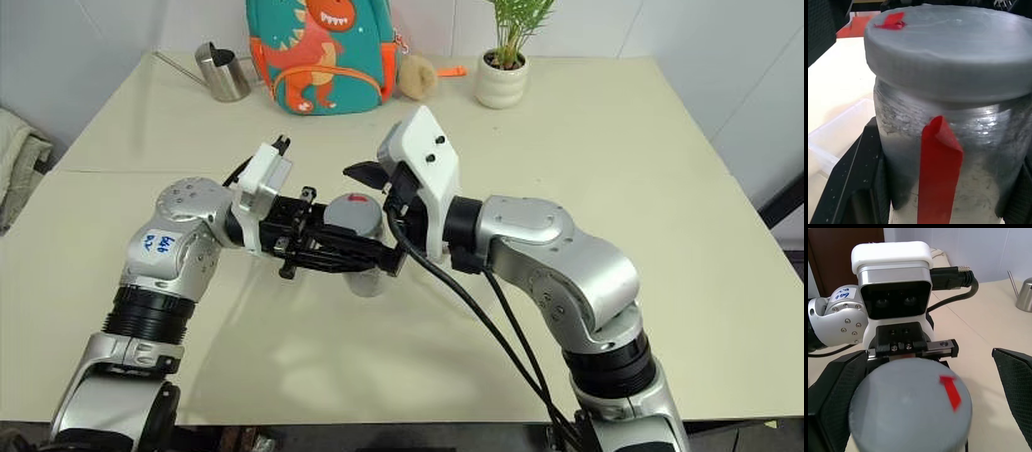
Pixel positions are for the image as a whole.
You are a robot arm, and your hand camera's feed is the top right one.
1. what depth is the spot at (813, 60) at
2.8 inches
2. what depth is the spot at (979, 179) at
2.3 inches
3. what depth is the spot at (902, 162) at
2.4 inches
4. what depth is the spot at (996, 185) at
2.4 inches
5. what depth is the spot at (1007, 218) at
2.9 inches
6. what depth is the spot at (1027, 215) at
2.4 inches
